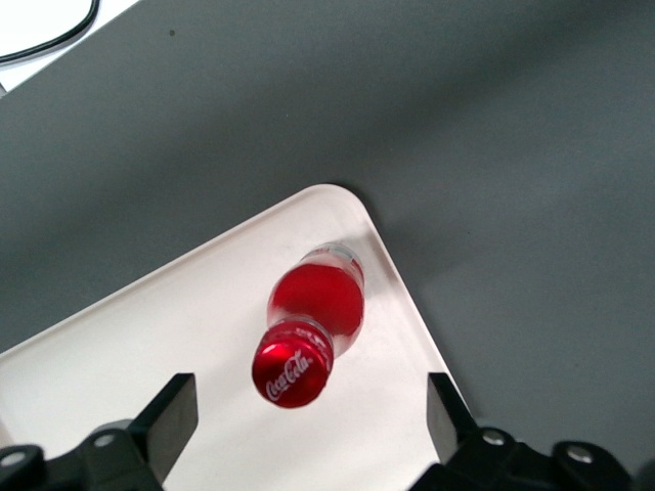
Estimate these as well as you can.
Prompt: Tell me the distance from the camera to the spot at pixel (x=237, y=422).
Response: Around 32.5 centimeters.

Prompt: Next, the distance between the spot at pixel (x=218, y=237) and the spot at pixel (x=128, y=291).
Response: Around 8.8 centimeters.

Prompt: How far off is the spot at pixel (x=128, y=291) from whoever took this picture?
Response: Around 32.0 centimeters.

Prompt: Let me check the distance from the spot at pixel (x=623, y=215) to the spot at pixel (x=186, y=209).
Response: Around 33.8 centimeters.

